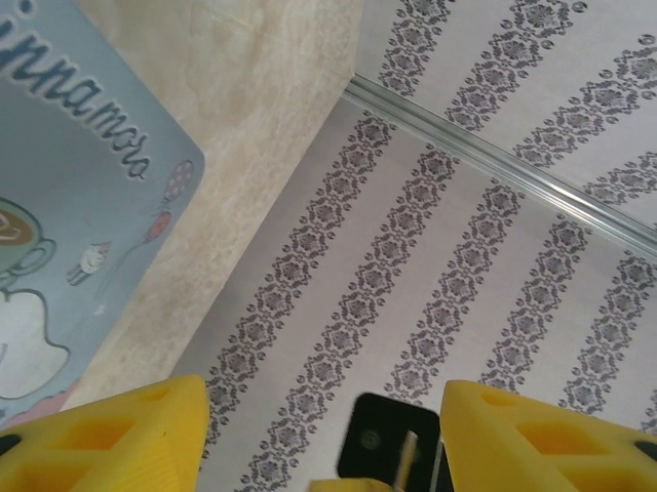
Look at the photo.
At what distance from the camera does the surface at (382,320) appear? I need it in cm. 69.4 cm
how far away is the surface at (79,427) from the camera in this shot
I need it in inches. 2.6 in
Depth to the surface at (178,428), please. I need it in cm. 7.0 cm
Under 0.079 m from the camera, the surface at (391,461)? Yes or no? no
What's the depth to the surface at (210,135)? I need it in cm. 32.6 cm
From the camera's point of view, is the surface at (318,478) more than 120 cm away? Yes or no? no
